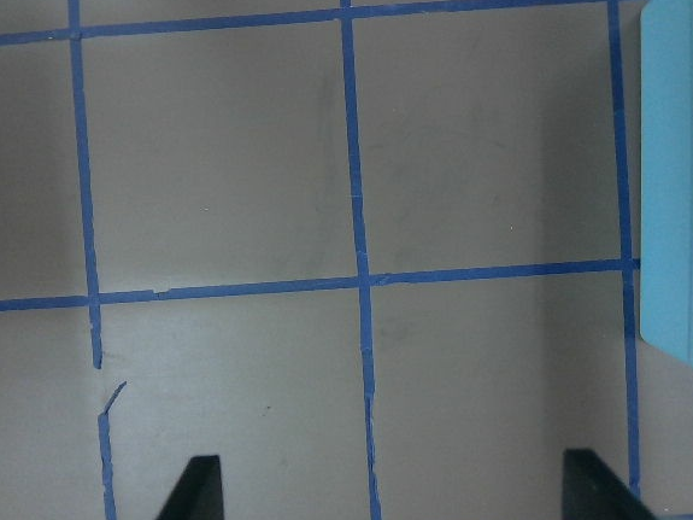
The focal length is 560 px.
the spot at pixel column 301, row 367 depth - 514mm
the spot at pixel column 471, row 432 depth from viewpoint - 514mm
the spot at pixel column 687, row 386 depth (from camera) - 510mm
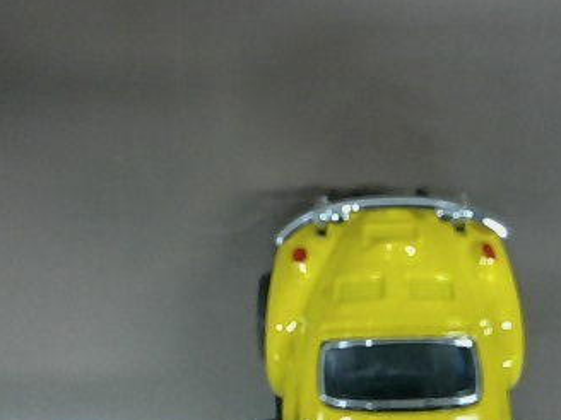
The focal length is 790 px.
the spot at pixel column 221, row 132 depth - 155mm
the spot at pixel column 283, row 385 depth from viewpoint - 142mm
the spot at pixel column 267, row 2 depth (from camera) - 145mm
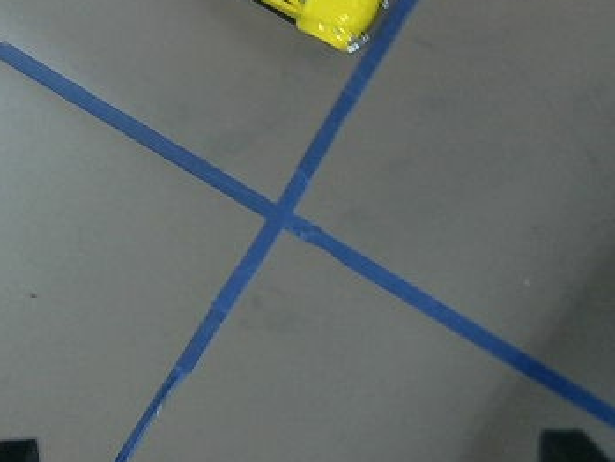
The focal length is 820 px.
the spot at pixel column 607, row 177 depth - 466mm
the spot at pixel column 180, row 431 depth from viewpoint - 475mm
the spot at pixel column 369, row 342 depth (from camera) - 474mm
